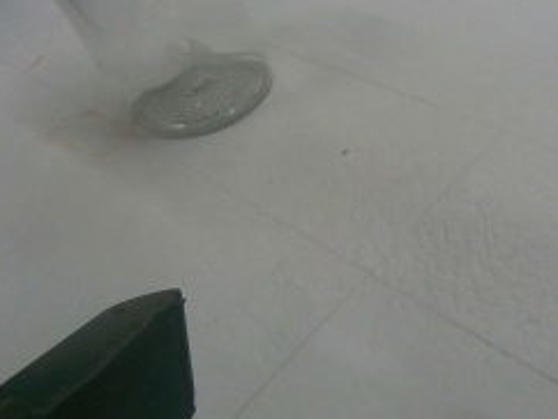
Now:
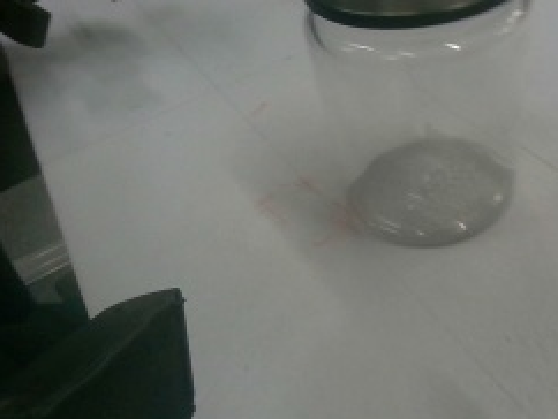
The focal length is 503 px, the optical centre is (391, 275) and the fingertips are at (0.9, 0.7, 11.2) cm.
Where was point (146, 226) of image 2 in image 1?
out of view
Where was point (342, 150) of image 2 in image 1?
[119, 78]
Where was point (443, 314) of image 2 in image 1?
[219, 178]
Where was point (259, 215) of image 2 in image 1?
[47, 144]
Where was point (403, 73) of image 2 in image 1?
out of view
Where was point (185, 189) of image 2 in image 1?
out of view
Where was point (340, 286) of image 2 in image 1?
[129, 180]
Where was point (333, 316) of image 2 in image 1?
[125, 202]
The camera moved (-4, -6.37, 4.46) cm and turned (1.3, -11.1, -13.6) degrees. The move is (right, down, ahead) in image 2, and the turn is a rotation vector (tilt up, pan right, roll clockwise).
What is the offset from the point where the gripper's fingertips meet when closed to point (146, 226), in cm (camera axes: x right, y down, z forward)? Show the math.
Same point in image 1: out of view, so can't triangulate
Depth by eye: about 23.5 cm
Right of the camera = (x - centre x) * depth / focal length = (146 - 391) * 23.5 / 503 = -11.4 cm
Down from the camera = (y - centre y) * depth / focal length = (226 - 275) * 23.5 / 503 = -2.3 cm
Offset = (right, down, depth) - fingertips = (-11.4, -2.3, 23.5) - (0.9, 0.7, 11.2) = (-12.3, -3.0, 12.3) cm
Would the fingertips close on that exact spot? no
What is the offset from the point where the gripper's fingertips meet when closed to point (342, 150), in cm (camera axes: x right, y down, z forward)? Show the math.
Same point in image 1: (119, 78)
Lens distortion: small
Corrected for the turn = (119, 78) rotated by (-1.3, 11.1, 13.6) degrees = (282, 62)
Disparity in y = 62 - 150 = -88 px
Pixels from centre = 62 - 275 = -213 px
Depth = (focal length * move down - pixels from centre * move ahead) / disparity = (503 * (-6.37) - (-213) * 4.46) / (-88) = (-3204.11 - (-949.98)) / (-88) = -2254.13 / (-88) = 25.6 cm
Right of the camera = (x - centre x) * depth / focal length = (342 - 391) * 25.6 / 503 = -2.5 cm
Down from the camera = (y - centre y) * depth / focal length = (150 - 275) * 25.6 / 503 = -6.4 cm
Offset = (right, down, depth) - fingertips = (-2.5, -6.4, 25.6) - (0.9, 0.7, 11.2) = (-3.4, -7.1, 14.4) cm
Would the fingertips close on that exact spot? no
